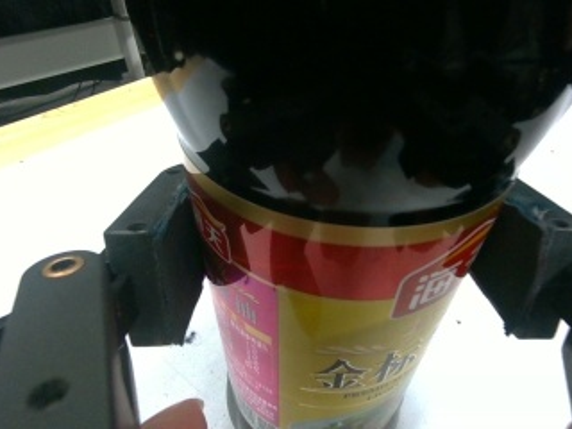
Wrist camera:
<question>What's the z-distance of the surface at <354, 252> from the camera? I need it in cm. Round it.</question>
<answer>It's about 6 centimeters away.</answer>
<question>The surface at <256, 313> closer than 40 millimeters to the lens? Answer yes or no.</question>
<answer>No.</answer>
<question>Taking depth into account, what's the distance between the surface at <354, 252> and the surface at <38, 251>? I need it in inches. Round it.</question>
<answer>9 inches</answer>
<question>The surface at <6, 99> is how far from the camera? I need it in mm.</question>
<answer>It's roughly 1696 millimeters from the lens.</answer>
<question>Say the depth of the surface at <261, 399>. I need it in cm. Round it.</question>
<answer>Roughly 10 centimeters.</answer>
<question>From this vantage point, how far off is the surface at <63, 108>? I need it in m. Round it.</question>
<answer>0.38 meters or so.</answer>
